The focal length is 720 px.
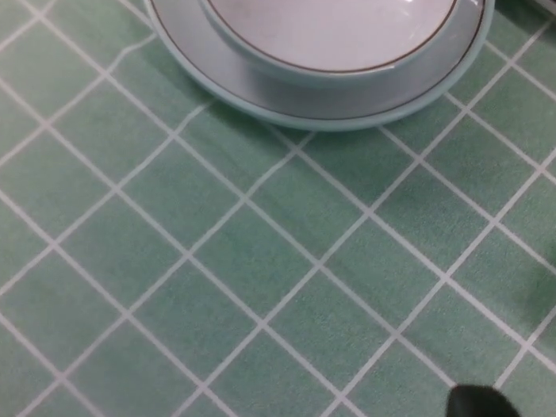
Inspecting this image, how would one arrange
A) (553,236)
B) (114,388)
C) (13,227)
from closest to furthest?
1. (114,388)
2. (13,227)
3. (553,236)

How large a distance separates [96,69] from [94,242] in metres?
0.093

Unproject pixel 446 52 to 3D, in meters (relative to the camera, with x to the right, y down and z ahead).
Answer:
(0.084, -0.078, 0.368)

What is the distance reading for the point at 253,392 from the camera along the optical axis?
316mm

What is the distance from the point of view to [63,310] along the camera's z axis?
32.1 cm

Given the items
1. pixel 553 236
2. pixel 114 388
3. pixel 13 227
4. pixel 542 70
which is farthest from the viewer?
pixel 542 70

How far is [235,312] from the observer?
1.077 feet

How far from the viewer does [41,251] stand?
1.084 feet

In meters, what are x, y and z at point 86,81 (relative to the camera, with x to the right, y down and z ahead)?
(-0.096, -0.064, 0.365)

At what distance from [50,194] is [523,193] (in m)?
0.233

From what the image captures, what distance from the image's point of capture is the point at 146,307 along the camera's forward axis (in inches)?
12.80

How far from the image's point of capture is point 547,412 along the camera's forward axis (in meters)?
0.325

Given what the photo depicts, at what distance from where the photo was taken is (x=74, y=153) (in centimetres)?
35.0

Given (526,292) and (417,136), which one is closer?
(526,292)

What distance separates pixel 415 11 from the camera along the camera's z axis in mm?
349

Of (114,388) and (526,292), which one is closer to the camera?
(114,388)

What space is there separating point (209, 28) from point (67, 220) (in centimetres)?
12.0

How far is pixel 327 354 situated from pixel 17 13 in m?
0.233

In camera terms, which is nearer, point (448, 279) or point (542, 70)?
point (448, 279)

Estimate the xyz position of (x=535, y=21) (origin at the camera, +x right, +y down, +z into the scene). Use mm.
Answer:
(141, -102, 404)

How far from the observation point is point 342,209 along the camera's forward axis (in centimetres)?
35.2

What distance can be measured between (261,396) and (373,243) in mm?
91

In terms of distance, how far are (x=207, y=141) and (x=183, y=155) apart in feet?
0.046
